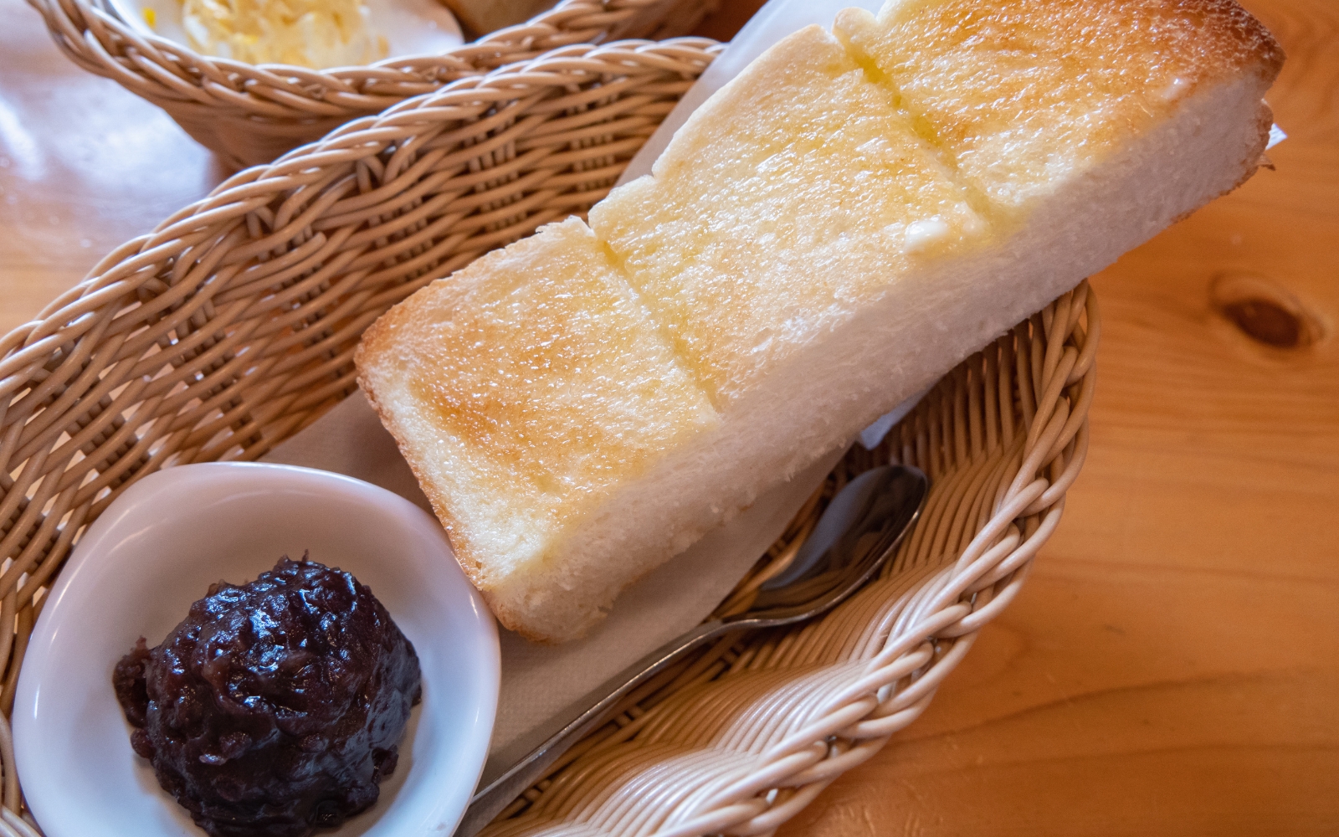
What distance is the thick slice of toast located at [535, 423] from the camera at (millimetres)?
161 mm
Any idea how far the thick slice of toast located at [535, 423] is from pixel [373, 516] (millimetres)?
30 mm
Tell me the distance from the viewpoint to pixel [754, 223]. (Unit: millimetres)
164 mm
